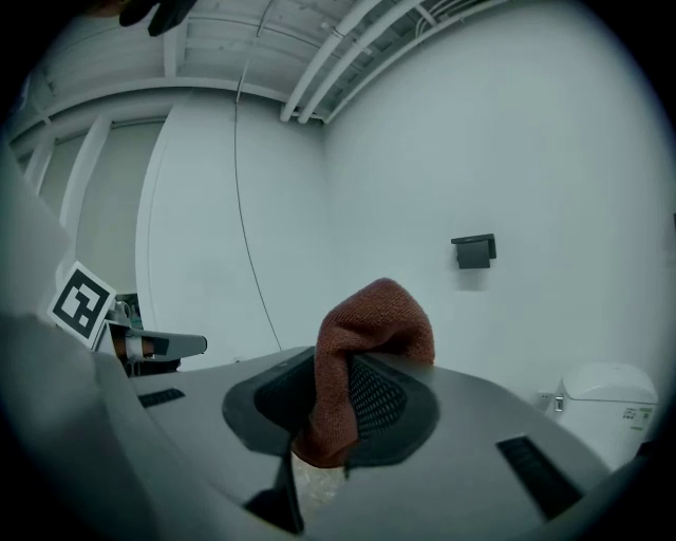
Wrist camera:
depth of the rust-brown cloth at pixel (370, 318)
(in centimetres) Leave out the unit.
9.3
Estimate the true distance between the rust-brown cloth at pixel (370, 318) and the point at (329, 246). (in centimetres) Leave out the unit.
139.2
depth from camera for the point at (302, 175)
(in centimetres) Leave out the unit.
134.1
